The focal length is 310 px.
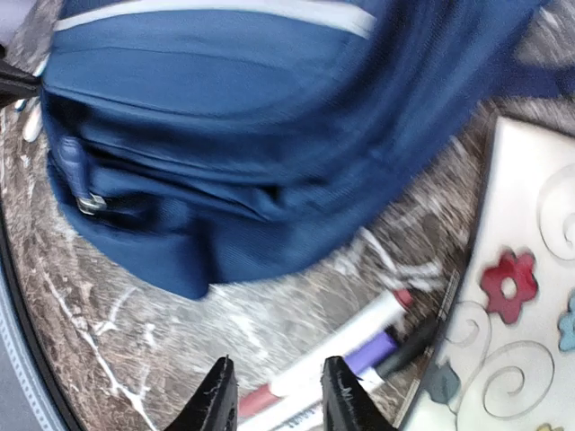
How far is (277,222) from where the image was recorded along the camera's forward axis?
132mm

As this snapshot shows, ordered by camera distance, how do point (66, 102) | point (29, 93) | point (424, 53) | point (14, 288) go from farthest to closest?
point (14, 288), point (29, 93), point (66, 102), point (424, 53)

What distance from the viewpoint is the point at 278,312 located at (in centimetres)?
16.9

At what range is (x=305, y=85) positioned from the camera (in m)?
0.099

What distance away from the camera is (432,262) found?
145mm

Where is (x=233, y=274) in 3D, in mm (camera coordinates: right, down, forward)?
(-22, 28, 145)

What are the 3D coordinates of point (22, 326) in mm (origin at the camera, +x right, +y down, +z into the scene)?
(-312, 134, 268)

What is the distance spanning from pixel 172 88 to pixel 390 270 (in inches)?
5.31

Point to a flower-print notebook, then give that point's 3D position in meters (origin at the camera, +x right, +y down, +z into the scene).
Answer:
(521, 296), at (0.122, 0.041, 0.118)

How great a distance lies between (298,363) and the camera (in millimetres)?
159

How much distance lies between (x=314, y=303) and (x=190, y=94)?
0.121 meters

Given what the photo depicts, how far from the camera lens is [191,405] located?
6.4 cm

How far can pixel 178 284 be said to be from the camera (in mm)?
138

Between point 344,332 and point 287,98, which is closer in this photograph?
point 287,98

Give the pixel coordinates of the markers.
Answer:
(332, 346)

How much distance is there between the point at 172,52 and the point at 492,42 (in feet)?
0.435

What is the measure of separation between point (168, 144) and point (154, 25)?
0.187 feet

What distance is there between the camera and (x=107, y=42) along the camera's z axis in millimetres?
126

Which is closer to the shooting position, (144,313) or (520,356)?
(520,356)
